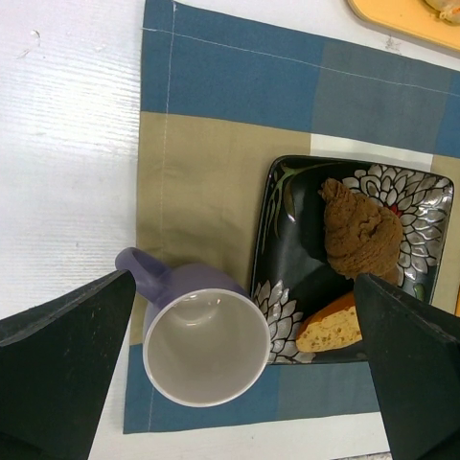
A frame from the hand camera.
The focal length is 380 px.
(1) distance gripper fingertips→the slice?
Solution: 0.219 metres.
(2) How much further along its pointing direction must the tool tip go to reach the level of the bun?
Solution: 0.122 metres.
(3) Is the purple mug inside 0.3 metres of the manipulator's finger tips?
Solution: Yep.
